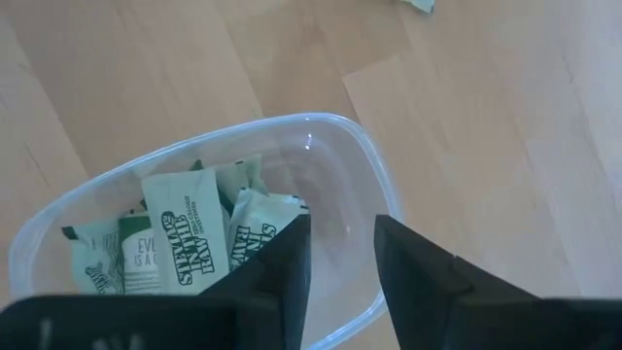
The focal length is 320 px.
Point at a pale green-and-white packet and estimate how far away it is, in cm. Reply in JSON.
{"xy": [93, 237], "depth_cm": 12.9}
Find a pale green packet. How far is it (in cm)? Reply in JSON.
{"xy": [180, 192], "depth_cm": 13.4}
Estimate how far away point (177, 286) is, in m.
0.14
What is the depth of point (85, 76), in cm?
15.5
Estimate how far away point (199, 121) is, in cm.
16.5
